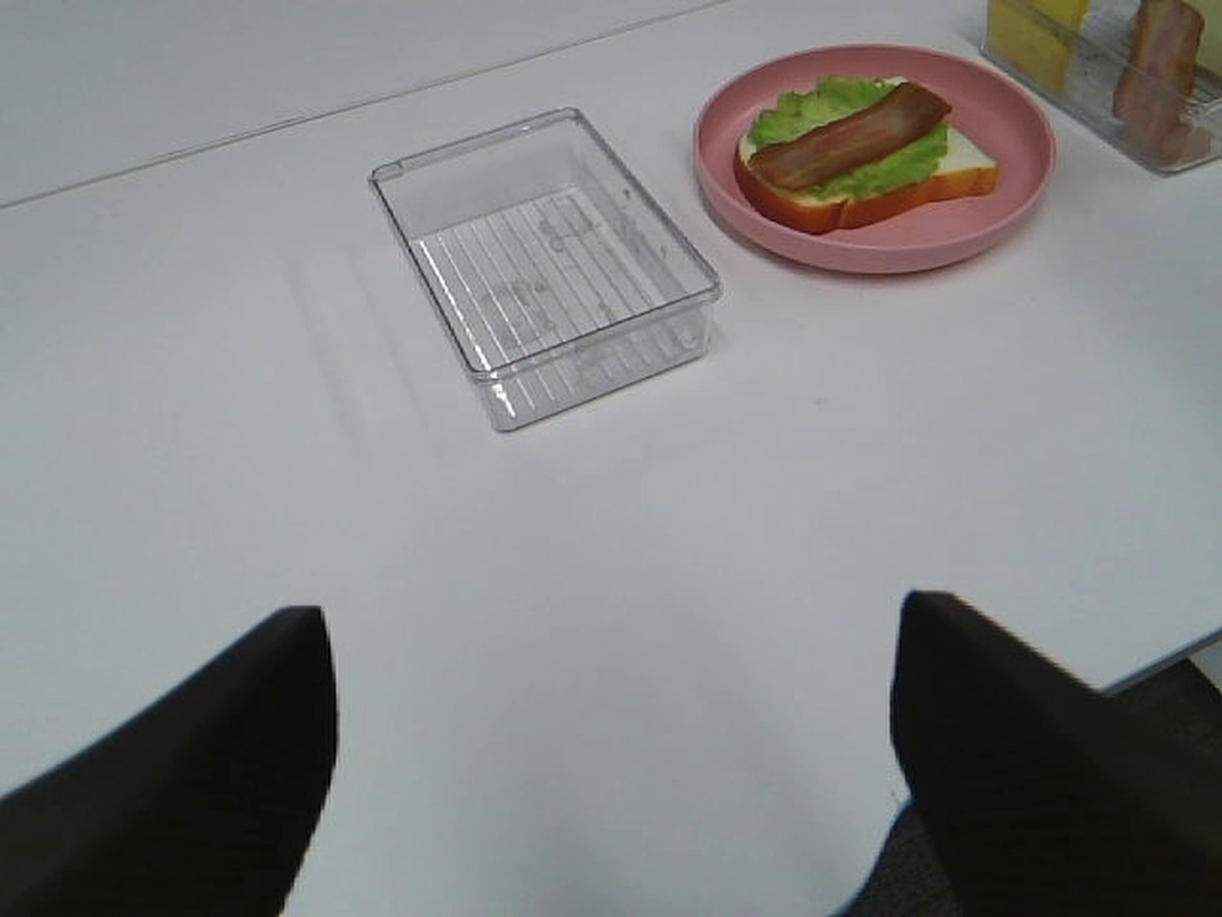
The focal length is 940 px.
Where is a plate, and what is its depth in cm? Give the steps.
Pixel: (995, 113)
Edge pixels: (695, 158), (1054, 158)
Span in the image = 1054 − 695 = 359 px
Actual span ≈ 20.6 cm
Distance from the camera = focal length × actual span ÷ span in the image = 940 × 20.6 ÷ 359 = 53.9 cm
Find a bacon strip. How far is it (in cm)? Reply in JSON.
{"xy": [909, 109], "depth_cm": 56.9}
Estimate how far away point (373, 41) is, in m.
0.75
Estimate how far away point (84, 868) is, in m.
0.07
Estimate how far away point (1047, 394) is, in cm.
46.7
